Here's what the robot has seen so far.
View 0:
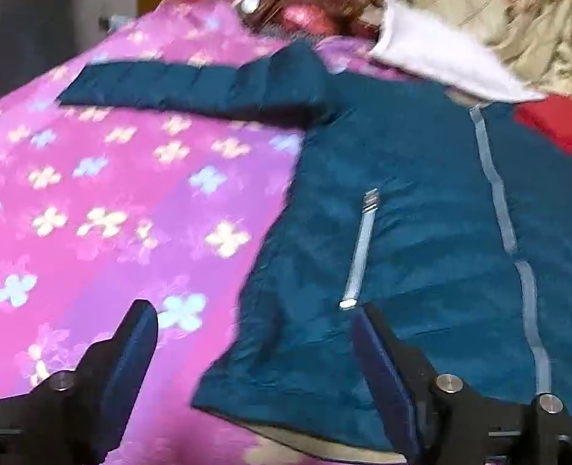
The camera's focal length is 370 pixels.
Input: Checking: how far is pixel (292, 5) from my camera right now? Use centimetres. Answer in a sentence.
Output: The picture puts pixel (292, 5) at a depth of 87.0 cm.
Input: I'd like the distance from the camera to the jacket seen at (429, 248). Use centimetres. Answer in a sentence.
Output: The jacket seen at (429, 248) has a depth from the camera of 33.8 cm.
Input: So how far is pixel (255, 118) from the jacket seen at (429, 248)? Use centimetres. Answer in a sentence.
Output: The actual distance between pixel (255, 118) and the jacket seen at (429, 248) is close to 30.2 cm.
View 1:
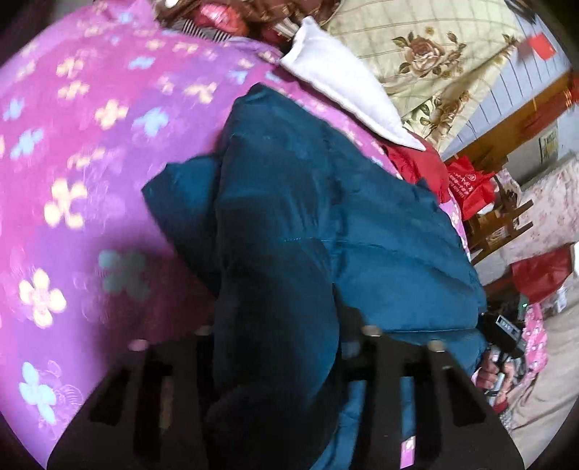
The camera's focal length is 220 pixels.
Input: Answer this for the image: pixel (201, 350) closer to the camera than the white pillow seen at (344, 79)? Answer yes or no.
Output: Yes.
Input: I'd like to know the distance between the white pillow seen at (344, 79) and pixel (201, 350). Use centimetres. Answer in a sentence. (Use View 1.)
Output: Measured in 3D, the distance from the white pillow seen at (344, 79) to pixel (201, 350) is 53.6 cm.
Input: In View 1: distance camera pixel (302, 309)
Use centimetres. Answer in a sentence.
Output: The range from the camera to pixel (302, 309) is 8.4 cm.
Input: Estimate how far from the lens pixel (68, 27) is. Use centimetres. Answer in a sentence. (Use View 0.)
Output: The camera depth at pixel (68, 27) is 122.1 cm.
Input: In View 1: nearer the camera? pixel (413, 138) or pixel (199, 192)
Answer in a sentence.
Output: Of pixel (199, 192) and pixel (413, 138), the one nearer the lens is pixel (199, 192).
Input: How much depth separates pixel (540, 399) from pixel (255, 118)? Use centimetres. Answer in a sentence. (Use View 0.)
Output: The range offset of pixel (255, 118) beyond pixel (540, 399) is 44.2 cm.
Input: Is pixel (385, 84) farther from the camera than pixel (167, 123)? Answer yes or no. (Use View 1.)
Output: Yes.
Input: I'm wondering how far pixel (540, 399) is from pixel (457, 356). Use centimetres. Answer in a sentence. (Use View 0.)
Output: In the real scene, pixel (457, 356) and pixel (540, 399) are separated by 20.3 cm, point to point.
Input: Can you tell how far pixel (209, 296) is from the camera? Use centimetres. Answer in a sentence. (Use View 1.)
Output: Pixel (209, 296) has a depth from the camera of 14.5 cm.
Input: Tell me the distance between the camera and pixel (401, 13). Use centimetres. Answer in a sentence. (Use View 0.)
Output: The distance from the camera to pixel (401, 13) is 86.8 cm.
